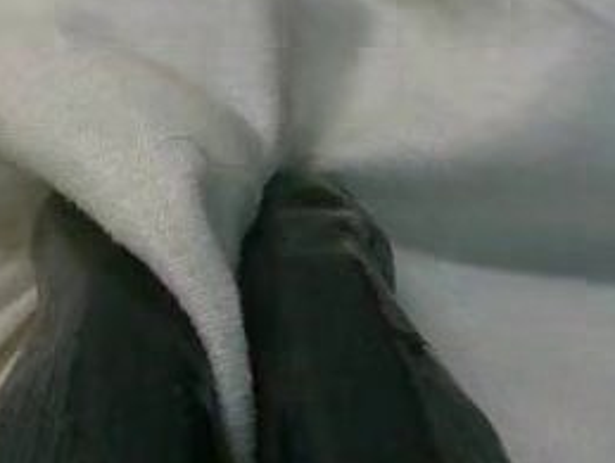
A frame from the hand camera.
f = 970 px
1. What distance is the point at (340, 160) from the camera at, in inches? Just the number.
3.8
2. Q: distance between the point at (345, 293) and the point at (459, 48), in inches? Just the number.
1.8
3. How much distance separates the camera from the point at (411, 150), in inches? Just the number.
3.9
